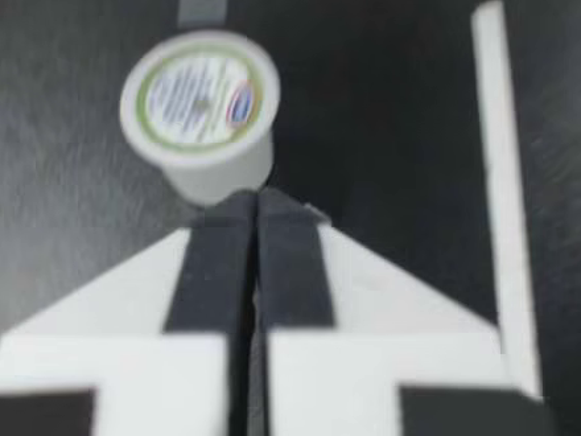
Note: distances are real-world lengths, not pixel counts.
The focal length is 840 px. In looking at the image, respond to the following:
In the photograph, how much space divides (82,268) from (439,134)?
0.426 ft

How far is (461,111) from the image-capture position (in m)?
0.294

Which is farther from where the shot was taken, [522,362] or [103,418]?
[522,362]

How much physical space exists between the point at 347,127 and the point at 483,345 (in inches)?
9.07

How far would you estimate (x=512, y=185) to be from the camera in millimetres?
280

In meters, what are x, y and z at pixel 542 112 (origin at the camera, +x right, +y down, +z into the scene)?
(0.085, -0.036, 0.291)

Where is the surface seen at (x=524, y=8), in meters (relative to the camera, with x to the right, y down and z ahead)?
(0.085, -0.076, 0.312)

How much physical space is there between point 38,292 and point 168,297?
0.213m

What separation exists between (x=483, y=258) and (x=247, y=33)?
124 millimetres

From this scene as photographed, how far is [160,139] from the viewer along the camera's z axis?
0.255 metres

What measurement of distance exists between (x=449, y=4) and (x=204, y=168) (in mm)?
125

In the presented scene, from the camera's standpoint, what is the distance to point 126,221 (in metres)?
0.288

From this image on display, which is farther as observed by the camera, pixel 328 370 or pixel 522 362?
pixel 522 362

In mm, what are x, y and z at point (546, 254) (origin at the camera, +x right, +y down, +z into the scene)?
(80, 11, 268)

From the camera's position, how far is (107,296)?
0.263 ft

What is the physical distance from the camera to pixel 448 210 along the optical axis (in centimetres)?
27.8

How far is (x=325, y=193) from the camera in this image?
28.5 cm

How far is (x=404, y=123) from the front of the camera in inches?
11.61

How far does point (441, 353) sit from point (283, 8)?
0.271 metres

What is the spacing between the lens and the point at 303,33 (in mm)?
317

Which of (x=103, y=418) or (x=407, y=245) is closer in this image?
(x=103, y=418)
